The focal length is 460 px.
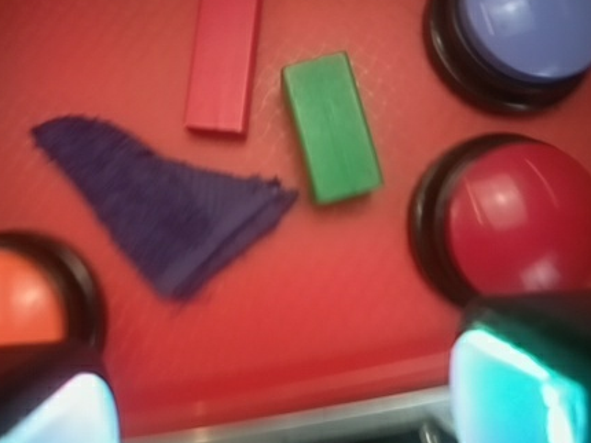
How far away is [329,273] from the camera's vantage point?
0.217 meters

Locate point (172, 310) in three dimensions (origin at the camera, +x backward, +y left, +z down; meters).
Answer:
(-0.215, 0.058, 0.042)

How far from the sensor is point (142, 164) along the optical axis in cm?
20.8

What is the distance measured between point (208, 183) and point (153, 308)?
0.213 feet

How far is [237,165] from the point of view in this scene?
0.722 ft

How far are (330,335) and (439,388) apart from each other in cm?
5.6

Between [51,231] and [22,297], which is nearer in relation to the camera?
[22,297]

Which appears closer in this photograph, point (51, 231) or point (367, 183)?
point (367, 183)

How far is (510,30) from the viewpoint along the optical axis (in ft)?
0.632

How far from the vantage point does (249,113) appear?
222 millimetres

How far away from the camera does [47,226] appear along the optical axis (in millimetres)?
217

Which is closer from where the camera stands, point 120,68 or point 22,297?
point 22,297

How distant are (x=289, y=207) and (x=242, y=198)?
0.89 inches

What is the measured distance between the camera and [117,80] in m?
0.222

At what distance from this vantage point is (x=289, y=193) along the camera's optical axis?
216 mm

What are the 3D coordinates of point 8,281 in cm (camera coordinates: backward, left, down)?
(-18.4, 12.0, 2.5)

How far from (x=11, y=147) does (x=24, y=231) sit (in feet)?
0.146

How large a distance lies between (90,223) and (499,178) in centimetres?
18.9

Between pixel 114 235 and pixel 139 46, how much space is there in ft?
0.318

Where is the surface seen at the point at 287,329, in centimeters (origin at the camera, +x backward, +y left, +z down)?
(-21.5, 0.4, 5.1)

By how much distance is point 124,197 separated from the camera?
0.683ft
